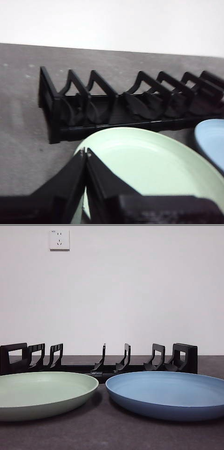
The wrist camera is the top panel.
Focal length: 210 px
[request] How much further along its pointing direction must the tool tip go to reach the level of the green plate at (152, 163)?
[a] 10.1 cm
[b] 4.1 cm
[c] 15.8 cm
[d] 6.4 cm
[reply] [c]
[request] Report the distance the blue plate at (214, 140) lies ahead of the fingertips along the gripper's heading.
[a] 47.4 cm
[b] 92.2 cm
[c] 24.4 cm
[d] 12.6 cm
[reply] [c]
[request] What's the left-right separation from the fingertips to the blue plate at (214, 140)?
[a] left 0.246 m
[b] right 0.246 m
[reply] [b]
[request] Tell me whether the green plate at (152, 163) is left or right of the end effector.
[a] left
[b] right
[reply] [b]
